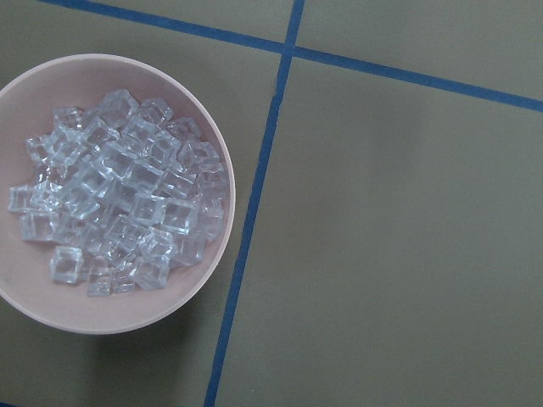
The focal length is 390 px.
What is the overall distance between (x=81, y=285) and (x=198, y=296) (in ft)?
0.345

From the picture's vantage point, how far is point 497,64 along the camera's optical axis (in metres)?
0.374

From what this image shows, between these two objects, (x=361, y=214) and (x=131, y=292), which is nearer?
(x=131, y=292)

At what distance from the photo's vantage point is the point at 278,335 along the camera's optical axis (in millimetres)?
382

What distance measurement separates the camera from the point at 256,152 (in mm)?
377

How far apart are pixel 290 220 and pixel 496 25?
27.1 centimetres

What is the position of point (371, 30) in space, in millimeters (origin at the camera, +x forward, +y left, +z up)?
(373, -94, 163)

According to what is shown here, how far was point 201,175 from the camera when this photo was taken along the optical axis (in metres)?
0.327

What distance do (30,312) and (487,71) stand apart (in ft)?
1.450

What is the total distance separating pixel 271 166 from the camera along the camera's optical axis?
0.377 meters

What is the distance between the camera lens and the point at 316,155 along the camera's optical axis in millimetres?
377

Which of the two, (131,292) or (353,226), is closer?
(131,292)

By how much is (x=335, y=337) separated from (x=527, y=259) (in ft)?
0.659

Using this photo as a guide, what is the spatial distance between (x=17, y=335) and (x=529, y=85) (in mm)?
550

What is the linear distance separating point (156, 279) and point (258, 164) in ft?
0.459

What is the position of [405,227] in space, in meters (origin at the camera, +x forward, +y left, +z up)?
(0.379, -0.129, -0.025)

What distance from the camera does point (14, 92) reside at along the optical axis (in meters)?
0.286

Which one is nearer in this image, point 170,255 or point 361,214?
point 170,255

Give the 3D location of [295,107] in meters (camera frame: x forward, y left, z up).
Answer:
(0.375, -0.022, 0.091)

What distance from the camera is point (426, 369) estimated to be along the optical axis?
15.10 inches

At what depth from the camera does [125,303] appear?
0.323 m
